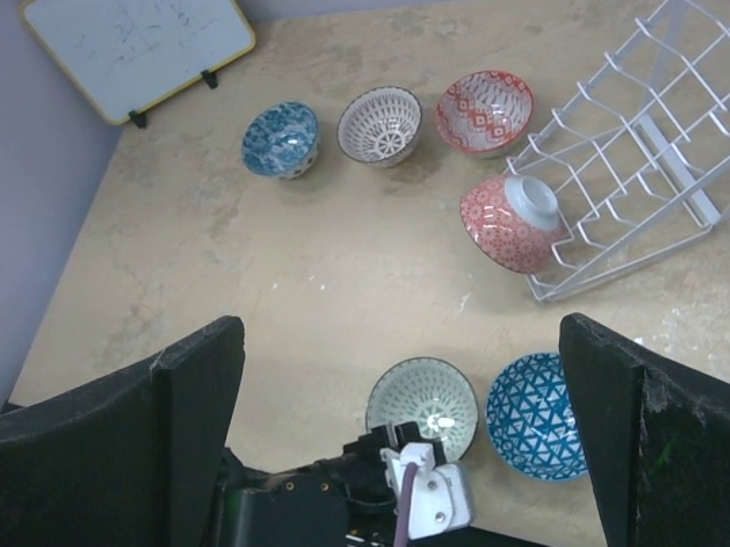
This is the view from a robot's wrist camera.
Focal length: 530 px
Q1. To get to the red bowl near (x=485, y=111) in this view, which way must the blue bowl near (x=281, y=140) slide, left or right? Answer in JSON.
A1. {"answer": "right"}

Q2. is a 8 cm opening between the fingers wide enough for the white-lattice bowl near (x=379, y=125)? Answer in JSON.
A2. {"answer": false}

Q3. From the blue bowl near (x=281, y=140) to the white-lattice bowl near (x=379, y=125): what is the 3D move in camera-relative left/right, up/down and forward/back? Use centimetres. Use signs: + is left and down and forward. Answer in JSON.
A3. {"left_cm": -14.5, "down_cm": -0.7, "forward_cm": -5.4}

